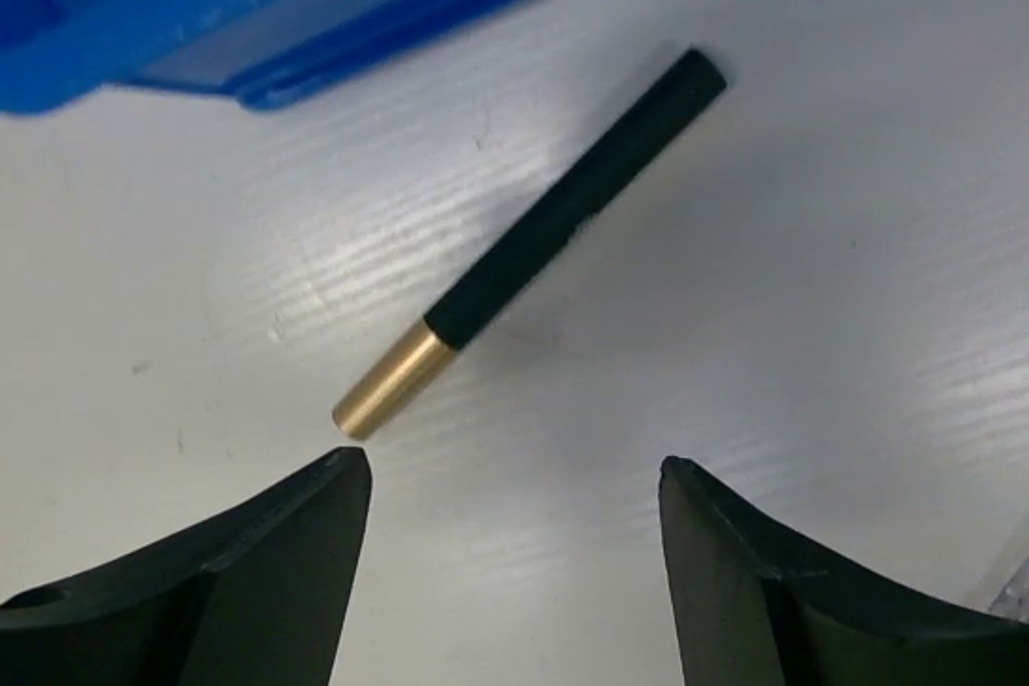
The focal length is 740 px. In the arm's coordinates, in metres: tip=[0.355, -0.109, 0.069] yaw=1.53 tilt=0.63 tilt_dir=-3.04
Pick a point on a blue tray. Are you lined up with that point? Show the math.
Blue tray: pixel (202, 27)
Where the gripper would land, going straight down: (539, 395)
Error right in the picture ≈ -0.045 m
Error up in the picture ≈ 0.079 m
Picture right, in the arm's axes = (cos(yaw), sin(yaw)) = (cos(1.53), sin(1.53)) = (0.041, 0.999)
Picture up, in the arm's axes = (-sin(yaw), cos(yaw)) = (-0.999, 0.041)
Move = error right * picture right + error up * picture up = -0.045 * (0.041, 0.999) + 0.079 * (-0.999, 0.041) = (-0.081, -0.042) m
Goal = tip + move = (0.355, -0.109) + (-0.081, -0.042) = (0.274, -0.151) m
Distance to move = sqrt((-0.081)^2 + (-0.042)^2) = 0.091 m
Lined up (within 0.02 m)? 0.091 >= 0.02, so no
